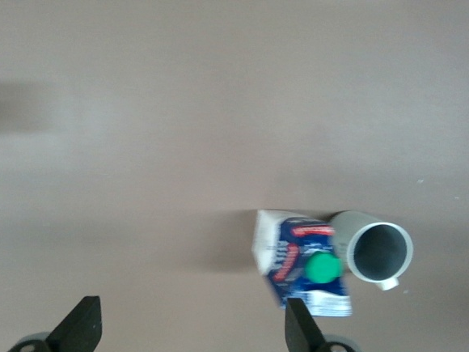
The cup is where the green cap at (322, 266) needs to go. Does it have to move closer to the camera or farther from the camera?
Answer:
Farther
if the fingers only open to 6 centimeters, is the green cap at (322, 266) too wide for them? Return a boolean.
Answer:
False
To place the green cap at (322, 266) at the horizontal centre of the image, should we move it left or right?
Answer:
Left
